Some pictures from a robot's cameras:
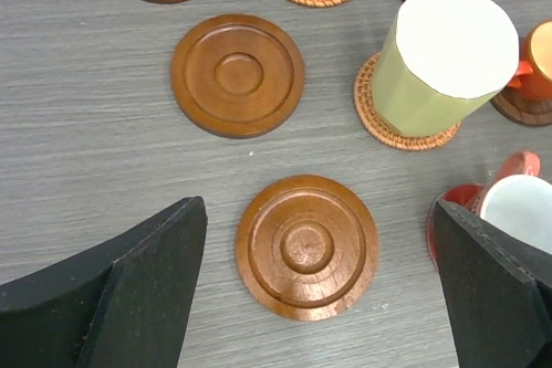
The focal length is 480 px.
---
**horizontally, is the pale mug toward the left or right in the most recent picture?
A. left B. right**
B

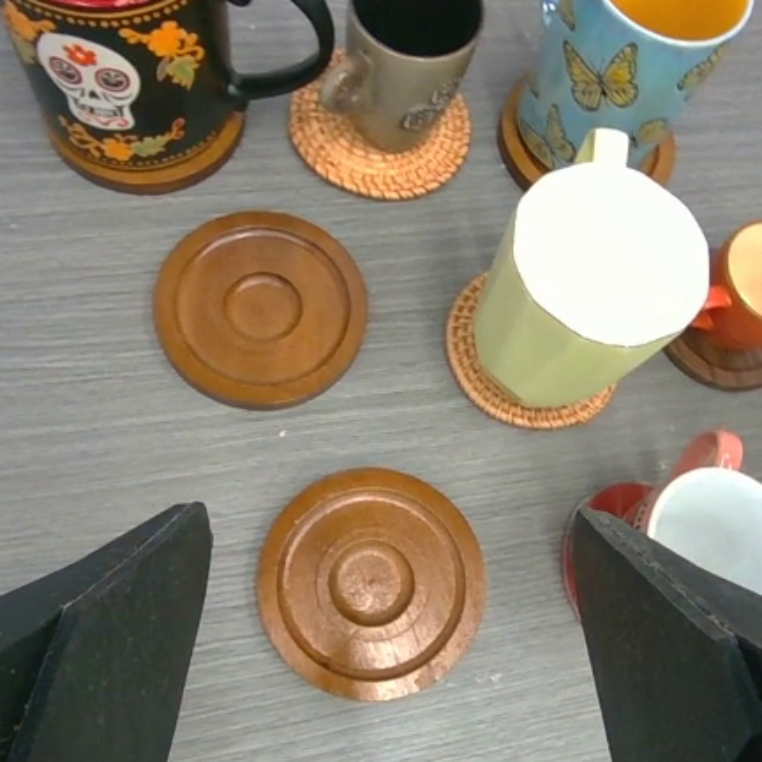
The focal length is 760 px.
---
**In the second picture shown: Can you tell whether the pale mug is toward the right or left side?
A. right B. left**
A

